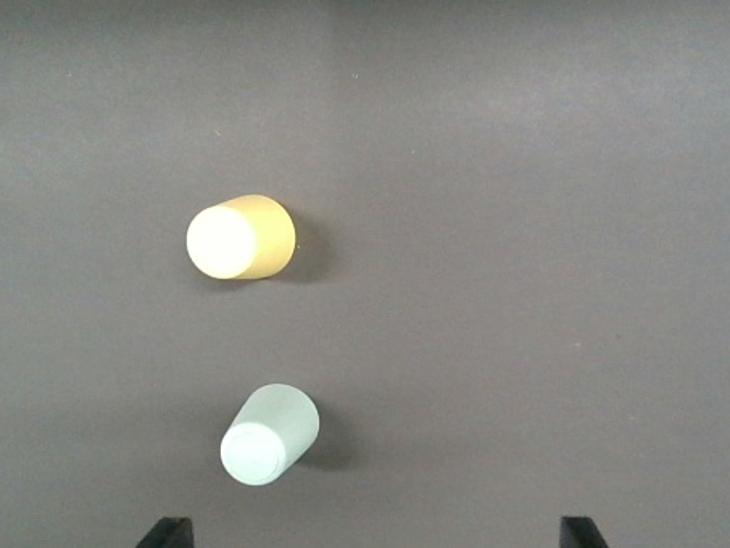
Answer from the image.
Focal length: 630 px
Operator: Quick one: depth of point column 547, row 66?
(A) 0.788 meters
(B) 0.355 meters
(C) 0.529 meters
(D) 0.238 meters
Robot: C
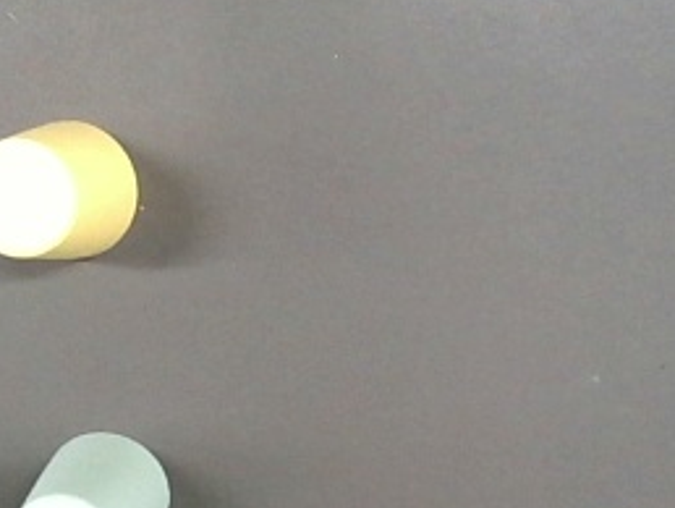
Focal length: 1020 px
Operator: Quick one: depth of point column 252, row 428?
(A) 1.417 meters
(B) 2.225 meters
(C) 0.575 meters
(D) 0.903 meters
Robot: C
